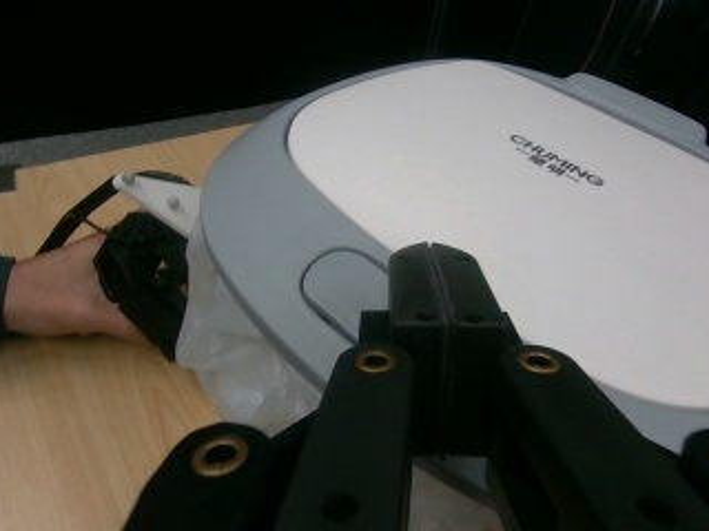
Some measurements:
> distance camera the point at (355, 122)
about 6.9 inches
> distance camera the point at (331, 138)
about 6.5 inches
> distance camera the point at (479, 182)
about 6.1 inches
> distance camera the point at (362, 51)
about 67.0 inches
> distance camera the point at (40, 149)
about 55.7 inches
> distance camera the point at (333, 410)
about 2.4 inches
